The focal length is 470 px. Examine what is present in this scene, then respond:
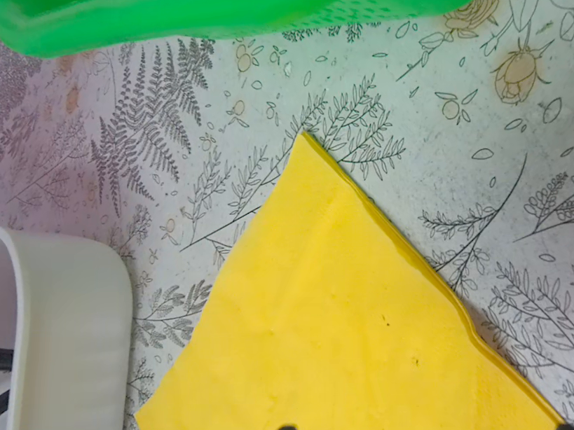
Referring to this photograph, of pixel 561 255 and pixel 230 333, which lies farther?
pixel 230 333

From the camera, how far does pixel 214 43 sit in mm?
304

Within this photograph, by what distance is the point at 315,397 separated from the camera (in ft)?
0.750

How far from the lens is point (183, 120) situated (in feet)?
1.062

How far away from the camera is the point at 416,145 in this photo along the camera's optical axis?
194 millimetres

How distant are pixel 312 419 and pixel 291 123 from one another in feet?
0.443

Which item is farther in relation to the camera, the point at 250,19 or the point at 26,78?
the point at 26,78

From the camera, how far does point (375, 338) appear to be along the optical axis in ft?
0.669

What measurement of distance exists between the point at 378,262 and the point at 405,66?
0.268 feet

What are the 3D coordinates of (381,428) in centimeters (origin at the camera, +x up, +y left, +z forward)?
(-8.3, -4.1, 19.9)

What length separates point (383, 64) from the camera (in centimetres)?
20.8

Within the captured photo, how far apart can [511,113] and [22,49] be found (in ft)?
0.659

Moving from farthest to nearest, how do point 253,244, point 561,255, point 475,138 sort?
point 253,244
point 475,138
point 561,255

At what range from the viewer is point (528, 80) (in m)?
0.157

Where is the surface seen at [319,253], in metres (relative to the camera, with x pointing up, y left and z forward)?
(-0.017, -0.018, 0.230)

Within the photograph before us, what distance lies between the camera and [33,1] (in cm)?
24.9

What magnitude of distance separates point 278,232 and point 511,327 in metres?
0.126

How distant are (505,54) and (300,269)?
0.134m

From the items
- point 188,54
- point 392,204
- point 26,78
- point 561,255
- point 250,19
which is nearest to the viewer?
point 250,19

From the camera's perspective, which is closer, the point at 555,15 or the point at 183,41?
the point at 555,15

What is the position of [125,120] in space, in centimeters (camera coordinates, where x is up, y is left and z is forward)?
(6.4, 10.6, 37.6)

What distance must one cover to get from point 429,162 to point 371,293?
0.059m

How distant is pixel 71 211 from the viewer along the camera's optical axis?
429 mm
